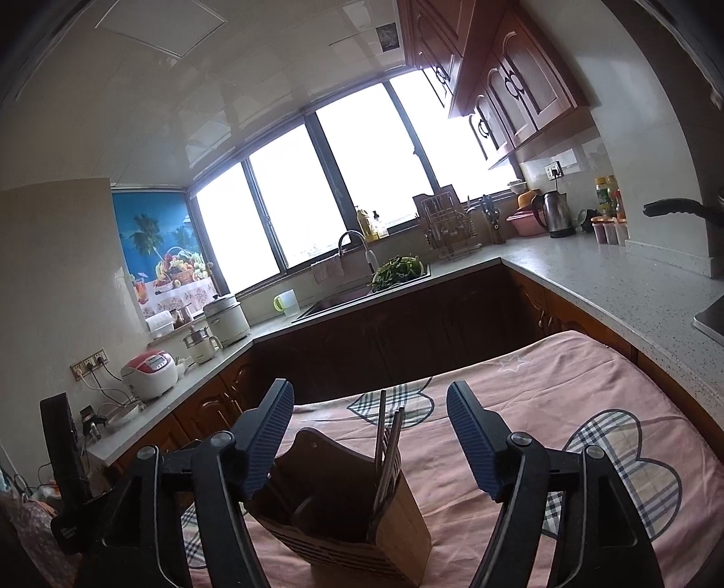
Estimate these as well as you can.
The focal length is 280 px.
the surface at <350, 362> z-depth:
147.3 cm
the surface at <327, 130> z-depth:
183.3 cm
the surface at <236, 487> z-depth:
6.5 cm
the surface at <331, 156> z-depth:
187.6 cm
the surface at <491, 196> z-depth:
165.3 cm
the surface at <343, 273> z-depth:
188.4 cm
